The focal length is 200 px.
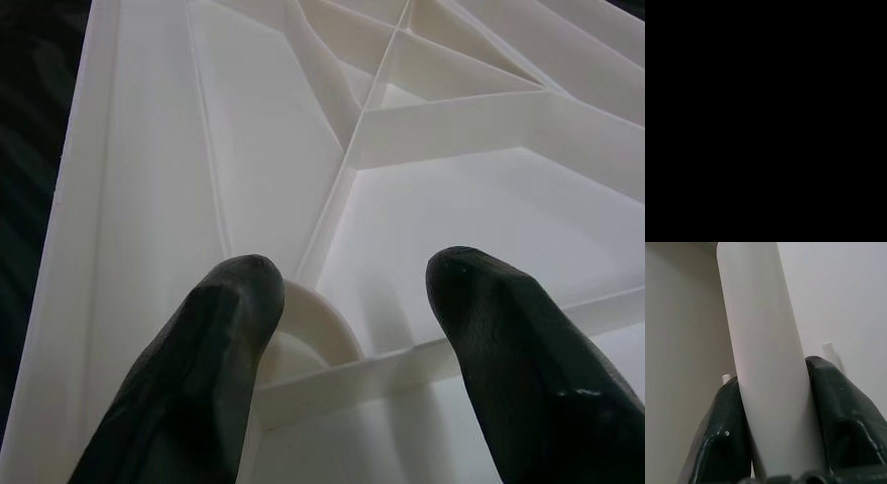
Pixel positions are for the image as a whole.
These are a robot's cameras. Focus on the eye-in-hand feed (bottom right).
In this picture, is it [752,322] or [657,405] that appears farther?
[657,405]

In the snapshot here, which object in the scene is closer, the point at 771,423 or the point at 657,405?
the point at 771,423

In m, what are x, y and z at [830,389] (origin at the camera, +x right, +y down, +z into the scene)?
(0.020, 0.008, 0.063)

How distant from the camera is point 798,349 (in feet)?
0.243

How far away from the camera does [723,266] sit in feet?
0.257

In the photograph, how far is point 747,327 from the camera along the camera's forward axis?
2.87 inches

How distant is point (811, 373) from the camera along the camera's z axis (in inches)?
2.96

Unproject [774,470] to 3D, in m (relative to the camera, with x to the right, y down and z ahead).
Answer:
(0.003, 0.035, 0.067)

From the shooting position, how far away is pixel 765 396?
0.222 ft

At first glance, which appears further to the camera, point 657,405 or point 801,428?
point 657,405

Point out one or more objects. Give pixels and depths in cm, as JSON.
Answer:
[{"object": "white leg", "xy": [760, 343], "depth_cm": 7.0}]

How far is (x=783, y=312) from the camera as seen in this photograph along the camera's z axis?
7.4 cm

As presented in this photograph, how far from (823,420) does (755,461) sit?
1.13 inches

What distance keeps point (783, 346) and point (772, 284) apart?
2.3cm

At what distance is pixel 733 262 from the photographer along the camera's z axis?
7.5cm

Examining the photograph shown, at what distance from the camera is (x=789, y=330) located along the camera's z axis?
0.242ft

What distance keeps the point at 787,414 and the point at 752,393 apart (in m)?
0.014
